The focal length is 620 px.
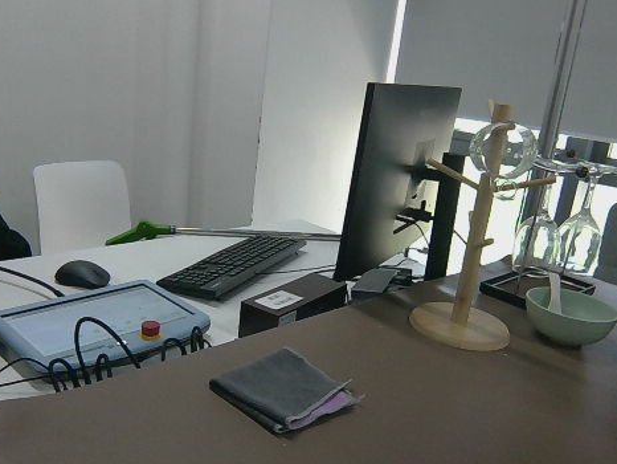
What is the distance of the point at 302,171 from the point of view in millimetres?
2689

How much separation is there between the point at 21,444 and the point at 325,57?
7.487 ft

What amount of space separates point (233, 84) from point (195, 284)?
4.867 feet

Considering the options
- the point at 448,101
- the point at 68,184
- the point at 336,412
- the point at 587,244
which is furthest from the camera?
the point at 68,184

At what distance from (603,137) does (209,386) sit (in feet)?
6.696

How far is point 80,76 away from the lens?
2530 mm

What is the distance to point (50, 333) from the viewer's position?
92.6cm

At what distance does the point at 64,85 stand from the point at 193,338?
197.5 cm

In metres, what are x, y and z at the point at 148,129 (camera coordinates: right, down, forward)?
(-0.702, -0.451, 2.721)

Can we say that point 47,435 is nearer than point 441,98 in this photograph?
Yes

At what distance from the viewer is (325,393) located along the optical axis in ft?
2.259

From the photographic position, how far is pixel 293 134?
2.598 metres

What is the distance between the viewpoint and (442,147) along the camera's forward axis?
129.1 cm

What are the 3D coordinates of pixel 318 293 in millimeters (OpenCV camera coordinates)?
(18, 111, 1105)

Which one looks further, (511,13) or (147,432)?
(511,13)

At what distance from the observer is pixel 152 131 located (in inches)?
106.56

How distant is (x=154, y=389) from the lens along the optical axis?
2.214 feet

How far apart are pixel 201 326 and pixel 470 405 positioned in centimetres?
46.5

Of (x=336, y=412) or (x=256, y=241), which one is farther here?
(x=256, y=241)

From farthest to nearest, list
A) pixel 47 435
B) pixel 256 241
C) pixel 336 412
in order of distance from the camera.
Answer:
pixel 256 241 > pixel 336 412 > pixel 47 435

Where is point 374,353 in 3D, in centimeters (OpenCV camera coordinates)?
(8.8, 16.3, 82.4)

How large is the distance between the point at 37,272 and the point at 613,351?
1046 millimetres

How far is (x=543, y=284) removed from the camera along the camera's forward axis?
1127mm
